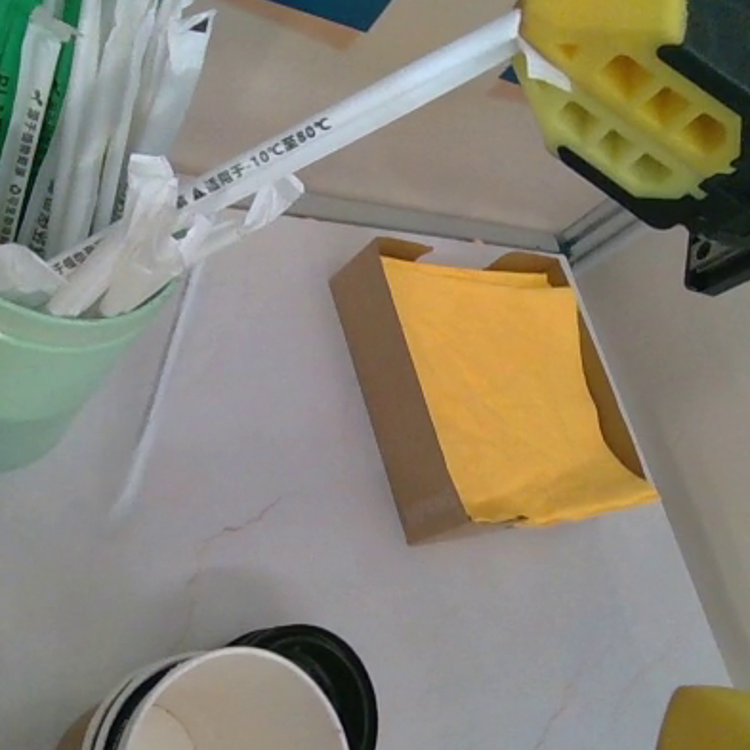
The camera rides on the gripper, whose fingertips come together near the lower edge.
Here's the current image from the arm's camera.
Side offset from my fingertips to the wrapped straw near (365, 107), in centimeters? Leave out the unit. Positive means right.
2.3

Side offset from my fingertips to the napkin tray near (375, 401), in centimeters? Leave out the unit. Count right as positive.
6.8

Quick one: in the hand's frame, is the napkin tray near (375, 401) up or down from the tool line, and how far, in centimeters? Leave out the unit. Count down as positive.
12.4

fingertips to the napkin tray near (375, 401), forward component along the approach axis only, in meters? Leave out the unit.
0.415

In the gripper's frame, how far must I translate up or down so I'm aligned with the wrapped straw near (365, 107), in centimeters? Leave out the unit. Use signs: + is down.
-6.8

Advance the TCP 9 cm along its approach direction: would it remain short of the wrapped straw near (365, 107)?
yes

